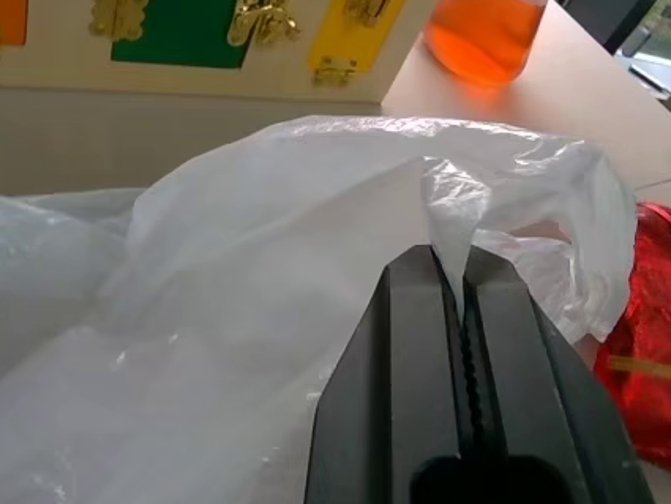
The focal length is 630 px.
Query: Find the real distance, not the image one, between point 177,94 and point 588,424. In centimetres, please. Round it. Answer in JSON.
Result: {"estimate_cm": 29}
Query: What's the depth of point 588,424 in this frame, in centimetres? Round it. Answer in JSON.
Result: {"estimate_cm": 6}
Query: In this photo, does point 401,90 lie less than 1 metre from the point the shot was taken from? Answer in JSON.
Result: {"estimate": true}
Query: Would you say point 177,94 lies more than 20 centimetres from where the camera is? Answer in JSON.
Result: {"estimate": true}
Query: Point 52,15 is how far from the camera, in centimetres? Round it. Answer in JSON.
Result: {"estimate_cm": 25}
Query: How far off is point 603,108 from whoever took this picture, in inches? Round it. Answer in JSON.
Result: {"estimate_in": 20}
